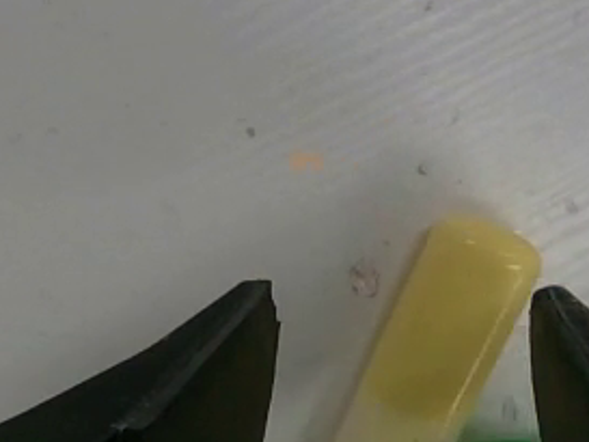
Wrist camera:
Query: Along the viewing direction, how far away is the pale yellow pen @ (411, 423)?
Options: 284 millimeters | 179 millimeters
Result: 179 millimeters
Query: Depth to point (398, 352), please.
Options: 177 millimeters | 110 millimeters
Result: 177 millimeters
Query: In the actual world, the pale yellow pen @ (411, 423) is how far from point (398, 352)?
Result: 16 millimeters
Query: distance from camera to point (128, 410)?
Options: 259 millimeters | 185 millimeters | 132 millimeters | 94 millimeters
Result: 94 millimeters
Query: How far is point (540, 272) from me, looking through this camera?
Options: 97 millimeters | 178 millimeters | 327 millimeters | 53 millimeters
Result: 178 millimeters
